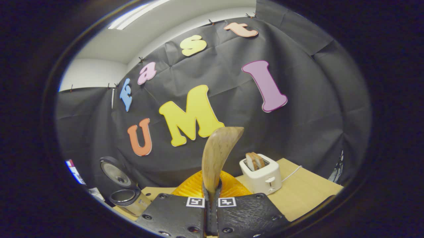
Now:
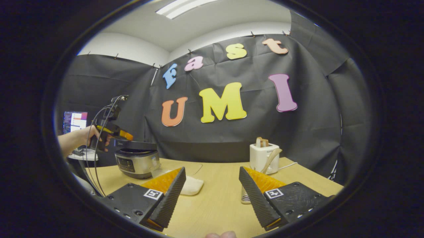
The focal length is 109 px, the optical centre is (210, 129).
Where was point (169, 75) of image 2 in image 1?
[125, 94]
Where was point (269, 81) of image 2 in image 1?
[244, 74]
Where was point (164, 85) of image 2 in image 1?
[123, 107]
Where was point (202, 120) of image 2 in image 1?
[173, 144]
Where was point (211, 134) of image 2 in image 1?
[189, 159]
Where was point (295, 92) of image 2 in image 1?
[280, 80]
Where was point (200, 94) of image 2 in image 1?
[160, 111]
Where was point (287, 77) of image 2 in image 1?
[266, 64]
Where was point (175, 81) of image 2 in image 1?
[132, 100]
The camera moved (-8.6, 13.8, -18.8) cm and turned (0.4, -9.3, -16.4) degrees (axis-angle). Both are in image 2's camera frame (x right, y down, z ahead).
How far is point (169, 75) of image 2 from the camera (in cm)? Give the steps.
Match in image 1: (125, 94)
Lens distortion: too large to triangulate
Depth ≈ 115.4 cm
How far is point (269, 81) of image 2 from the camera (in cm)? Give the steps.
Match in image 1: (244, 74)
Lens distortion: too large to triangulate
Depth ≈ 64.5 cm
